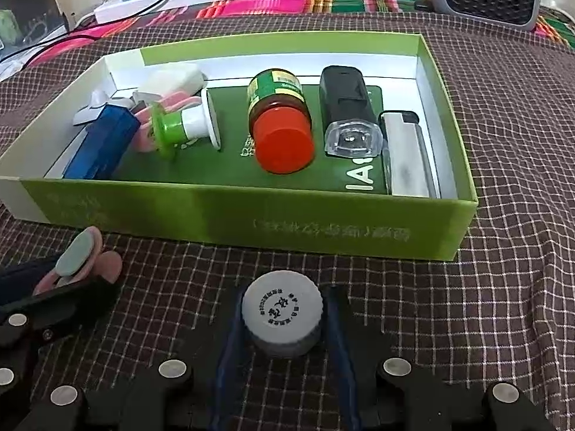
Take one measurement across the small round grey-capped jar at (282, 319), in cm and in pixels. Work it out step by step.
True size ≈ 2.9 cm
Edges: (282, 270), (282, 358)
Size in pixels = 358 - 270 = 88 px
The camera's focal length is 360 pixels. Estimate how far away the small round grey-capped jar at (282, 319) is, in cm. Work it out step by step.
Depth = focal length × true size / size in pixels = 360 × 2.9 / 88 = 11.9 cm
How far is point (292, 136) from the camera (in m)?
0.158
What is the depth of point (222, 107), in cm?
22.4
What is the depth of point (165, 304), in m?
0.141
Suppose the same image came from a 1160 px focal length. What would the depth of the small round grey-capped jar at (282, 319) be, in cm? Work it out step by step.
Depth = focal length × true size / size in pixels = 1160 × 2.9 / 88 = 38.2 cm
